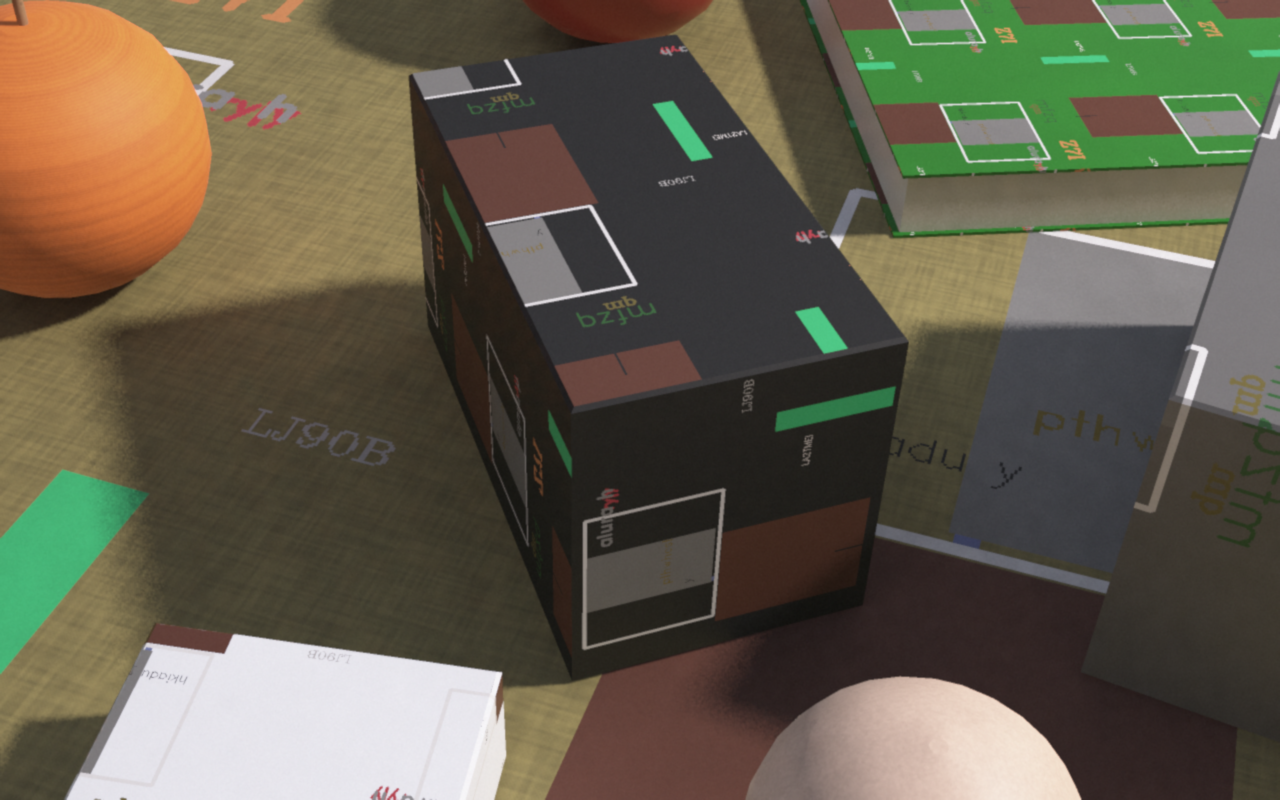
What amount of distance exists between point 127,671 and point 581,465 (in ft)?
0.356

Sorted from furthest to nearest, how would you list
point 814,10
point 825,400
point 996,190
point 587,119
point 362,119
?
point 814,10 > point 362,119 > point 996,190 > point 587,119 > point 825,400

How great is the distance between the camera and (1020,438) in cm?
37.8

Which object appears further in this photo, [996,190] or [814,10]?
[814,10]

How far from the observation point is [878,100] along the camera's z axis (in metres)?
0.455

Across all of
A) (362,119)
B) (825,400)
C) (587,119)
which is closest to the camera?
(825,400)

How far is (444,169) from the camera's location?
1.109 ft

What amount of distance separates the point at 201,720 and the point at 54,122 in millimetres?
157

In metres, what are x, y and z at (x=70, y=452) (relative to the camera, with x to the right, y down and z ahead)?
(-0.131, 0.012, 0.366)

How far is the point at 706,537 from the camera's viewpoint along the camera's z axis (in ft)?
1.000

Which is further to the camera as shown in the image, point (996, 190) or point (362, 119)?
point (362, 119)

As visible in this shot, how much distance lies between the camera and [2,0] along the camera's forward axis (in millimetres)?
529

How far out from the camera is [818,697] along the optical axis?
31.8cm

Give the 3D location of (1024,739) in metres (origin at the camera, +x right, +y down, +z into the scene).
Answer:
(0.060, 0.053, 0.248)

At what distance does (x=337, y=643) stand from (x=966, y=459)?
15.0 cm

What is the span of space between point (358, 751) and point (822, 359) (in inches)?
4.17

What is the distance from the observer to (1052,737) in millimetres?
313

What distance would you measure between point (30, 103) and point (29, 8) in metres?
0.034

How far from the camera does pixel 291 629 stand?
1.077 ft

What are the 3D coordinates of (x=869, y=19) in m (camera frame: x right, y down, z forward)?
(0.071, -0.117, 0.492)

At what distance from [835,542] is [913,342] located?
0.329 feet

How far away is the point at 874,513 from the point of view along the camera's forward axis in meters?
0.318
